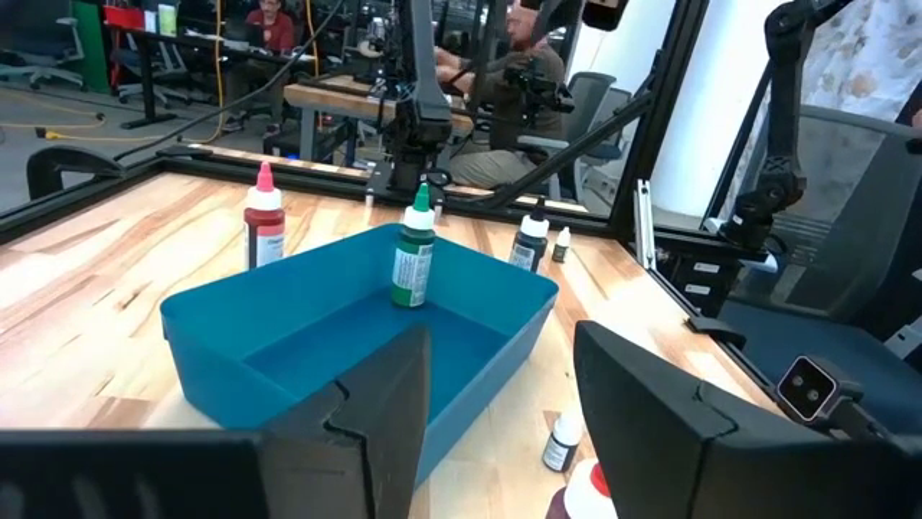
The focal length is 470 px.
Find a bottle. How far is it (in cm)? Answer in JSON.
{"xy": [418, 235], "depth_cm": 43.2}
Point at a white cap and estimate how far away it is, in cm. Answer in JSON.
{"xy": [568, 426], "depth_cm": 29.7}
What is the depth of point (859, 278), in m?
1.441
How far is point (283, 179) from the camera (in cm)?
73.1
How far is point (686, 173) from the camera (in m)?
3.400
